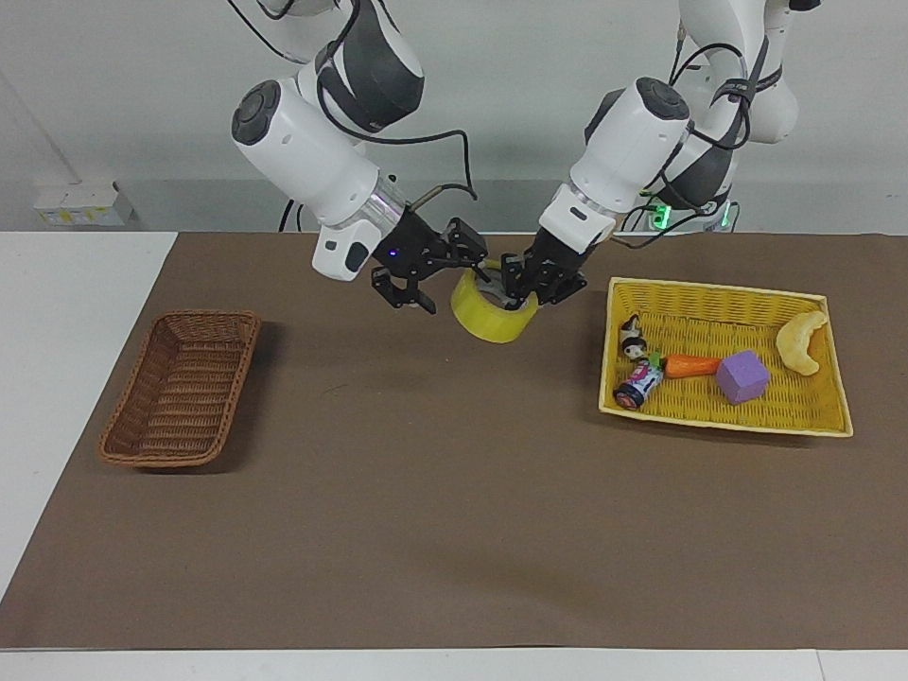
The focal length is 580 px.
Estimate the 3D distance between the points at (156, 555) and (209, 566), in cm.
8.0
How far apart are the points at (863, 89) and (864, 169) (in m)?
0.314
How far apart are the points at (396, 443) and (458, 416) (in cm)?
11.0
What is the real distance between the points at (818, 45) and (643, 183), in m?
1.289
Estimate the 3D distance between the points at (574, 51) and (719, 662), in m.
1.449
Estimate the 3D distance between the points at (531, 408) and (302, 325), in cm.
46.4
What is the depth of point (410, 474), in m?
0.923
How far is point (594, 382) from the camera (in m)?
1.024
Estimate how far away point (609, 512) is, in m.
0.891
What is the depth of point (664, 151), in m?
0.631
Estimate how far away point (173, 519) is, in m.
0.876
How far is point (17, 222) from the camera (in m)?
1.992
